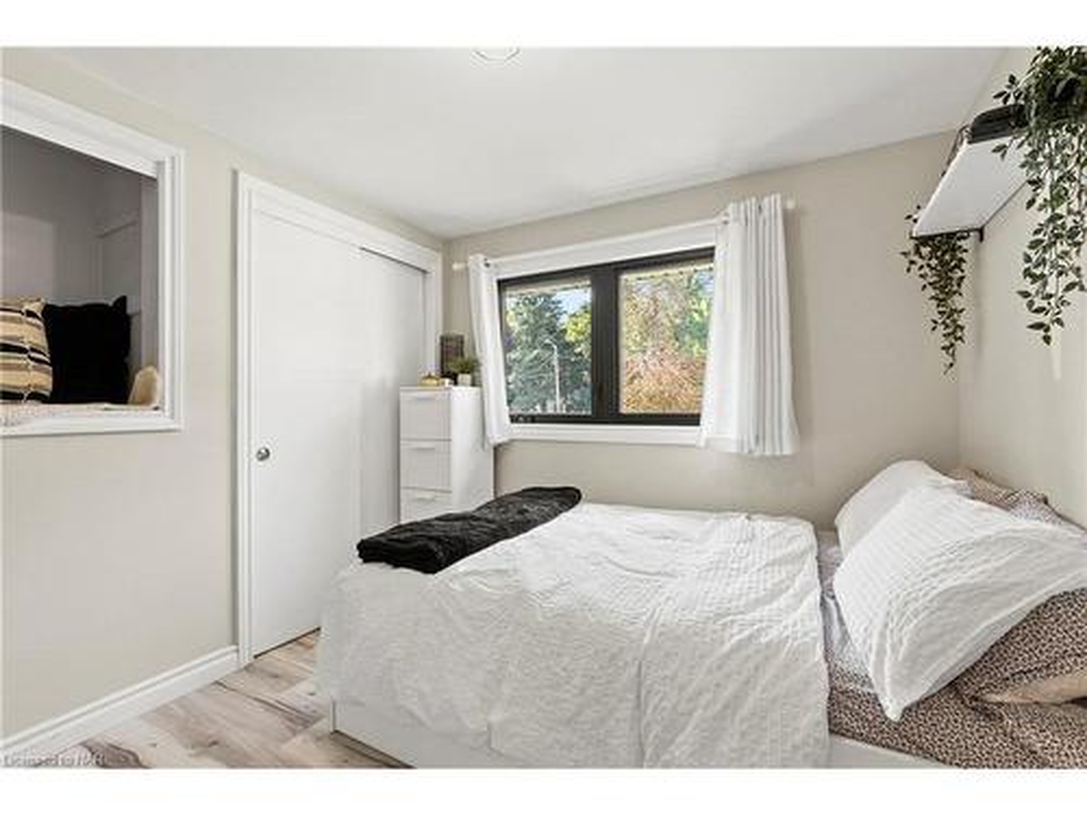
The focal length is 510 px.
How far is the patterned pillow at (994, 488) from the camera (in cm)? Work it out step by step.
Opposite edges: (951, 471), (1051, 508)
True size ≈ 32.5 cm
Size in the image = √((1051 − 951)² + (508 − 471)²) = 107 px
Depth = focal length × true size ÷ size in the image = 510 × 32.5 ÷ 107 = 154.9 cm
